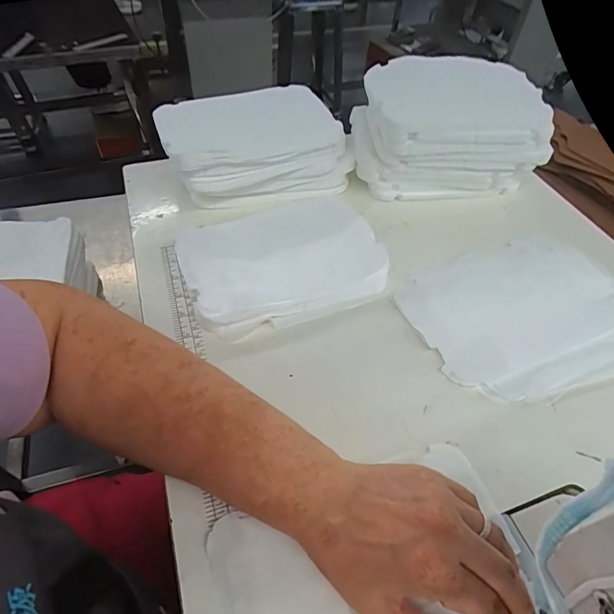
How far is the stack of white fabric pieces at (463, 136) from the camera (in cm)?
51.0
